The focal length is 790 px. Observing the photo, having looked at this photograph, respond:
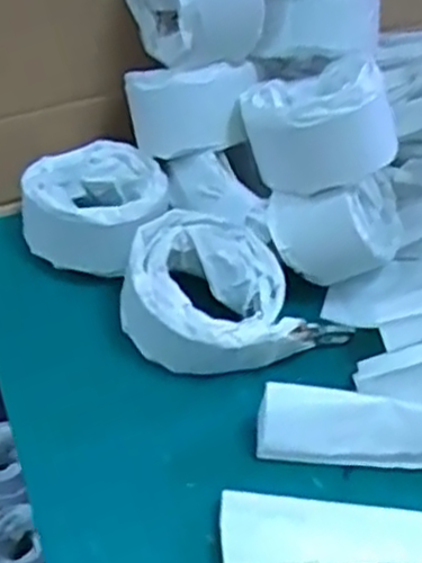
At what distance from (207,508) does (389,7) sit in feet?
1.629

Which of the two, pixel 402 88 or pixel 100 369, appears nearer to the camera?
pixel 100 369

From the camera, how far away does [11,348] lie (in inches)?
22.83

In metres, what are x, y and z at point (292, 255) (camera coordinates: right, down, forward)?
(0.051, -0.017, 0.500)

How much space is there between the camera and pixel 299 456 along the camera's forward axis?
0.445m

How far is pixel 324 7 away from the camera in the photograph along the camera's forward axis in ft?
1.679

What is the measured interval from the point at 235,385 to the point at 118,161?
0.575 feet

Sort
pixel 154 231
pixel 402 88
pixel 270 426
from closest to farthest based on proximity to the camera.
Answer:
1. pixel 270 426
2. pixel 154 231
3. pixel 402 88

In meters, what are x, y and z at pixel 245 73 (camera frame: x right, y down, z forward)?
(0.023, -0.136, 0.519)

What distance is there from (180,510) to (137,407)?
3.00 inches

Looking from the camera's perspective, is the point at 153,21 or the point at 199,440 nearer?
the point at 199,440

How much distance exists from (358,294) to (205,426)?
14.6 cm

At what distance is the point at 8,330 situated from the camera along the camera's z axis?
0.580m

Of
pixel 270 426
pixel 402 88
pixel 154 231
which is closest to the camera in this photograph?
pixel 270 426

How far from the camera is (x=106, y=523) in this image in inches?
18.22

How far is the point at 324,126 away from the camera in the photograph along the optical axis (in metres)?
0.453

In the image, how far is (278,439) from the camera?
44.0 centimetres

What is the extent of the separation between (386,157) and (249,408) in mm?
170

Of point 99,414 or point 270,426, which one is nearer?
point 270,426

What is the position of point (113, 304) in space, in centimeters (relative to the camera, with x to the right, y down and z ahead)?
(-6.4, 1.5, 51.8)

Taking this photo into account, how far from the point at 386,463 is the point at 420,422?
0.031 meters

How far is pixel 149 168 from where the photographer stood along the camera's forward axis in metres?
0.527

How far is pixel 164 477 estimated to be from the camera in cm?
45.3
